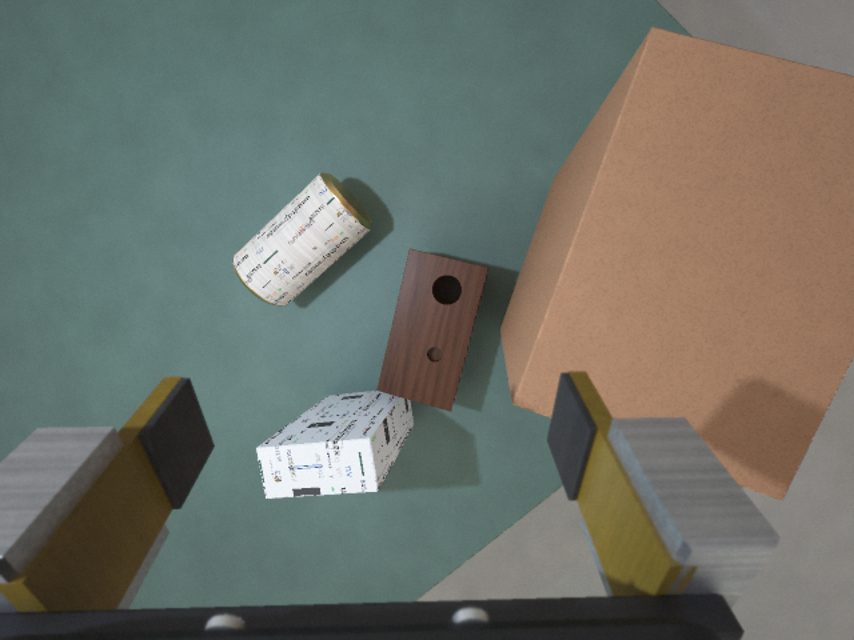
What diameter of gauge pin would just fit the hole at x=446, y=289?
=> Approximately 1.0 inches
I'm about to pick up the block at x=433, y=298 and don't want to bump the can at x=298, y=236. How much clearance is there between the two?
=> Approximately 1.8 inches
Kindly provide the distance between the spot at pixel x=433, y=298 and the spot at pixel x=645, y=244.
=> Approximately 8.7 inches
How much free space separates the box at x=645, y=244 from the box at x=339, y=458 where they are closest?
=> Approximately 4.4 inches
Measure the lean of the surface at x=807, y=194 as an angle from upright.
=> Approximately 90 deg
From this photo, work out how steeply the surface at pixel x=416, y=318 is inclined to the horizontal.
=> Approximately 0 deg
